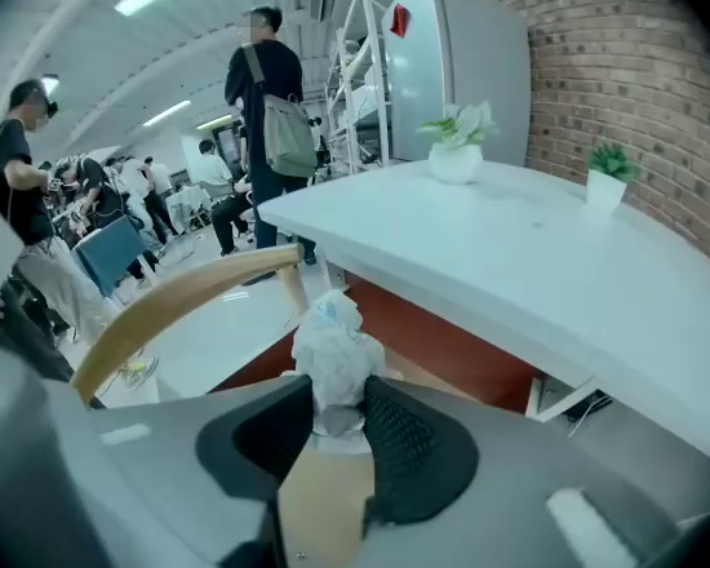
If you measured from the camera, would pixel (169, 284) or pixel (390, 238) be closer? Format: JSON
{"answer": "pixel (390, 238)"}
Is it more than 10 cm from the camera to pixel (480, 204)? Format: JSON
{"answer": true}
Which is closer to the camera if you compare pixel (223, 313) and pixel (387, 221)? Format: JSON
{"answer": "pixel (387, 221)"}
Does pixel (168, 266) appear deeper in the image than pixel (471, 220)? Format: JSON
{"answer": true}
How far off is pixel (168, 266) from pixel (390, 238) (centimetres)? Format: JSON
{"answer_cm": 263.7}
